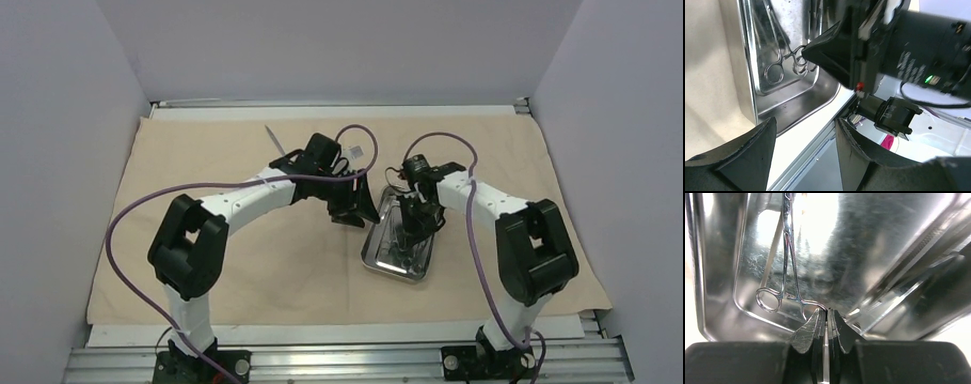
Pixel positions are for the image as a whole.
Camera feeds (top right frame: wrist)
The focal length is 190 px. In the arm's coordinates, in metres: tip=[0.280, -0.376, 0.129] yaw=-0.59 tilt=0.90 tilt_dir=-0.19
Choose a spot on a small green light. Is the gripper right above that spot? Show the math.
Small green light: at (928, 78)
Where the gripper would land: (748, 87)
Error right in the picture ≈ 0.076 m
Error up in the picture ≈ 0.028 m
Picture right, in the arm's axes = (cos(yaw), sin(yaw)) = (cos(-0.59), sin(-0.59)) = (0.831, -0.556)
Picture up, in the arm's axes = (-sin(yaw), cos(yaw)) = (0.556, 0.831)
Move = error right * picture right + error up * picture up = 0.076 * (0.831, -0.556) + 0.028 * (0.556, 0.831) = (0.079, -0.019) m
Target = tip + move = (0.280, -0.376) + (0.079, -0.019) = (0.359, -0.395) m
Distance to move = sqrt(0.079^2 + (-0.019)^2) = 0.081 m
Lined up (within 0.02 m)? 0.081 >= 0.02, so no
